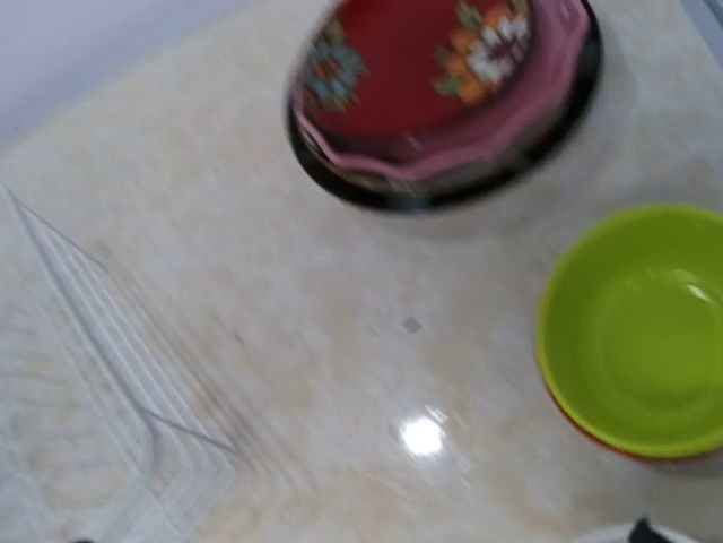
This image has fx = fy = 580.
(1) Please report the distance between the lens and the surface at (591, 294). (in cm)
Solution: 27.4 cm
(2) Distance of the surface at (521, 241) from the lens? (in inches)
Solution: 13.6 in
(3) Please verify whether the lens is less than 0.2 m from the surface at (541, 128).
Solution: Nope
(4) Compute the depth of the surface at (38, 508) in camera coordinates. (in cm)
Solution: 43.4 cm
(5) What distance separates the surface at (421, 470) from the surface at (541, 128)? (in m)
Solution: 0.205 m
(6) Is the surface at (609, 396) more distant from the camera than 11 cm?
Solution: Yep
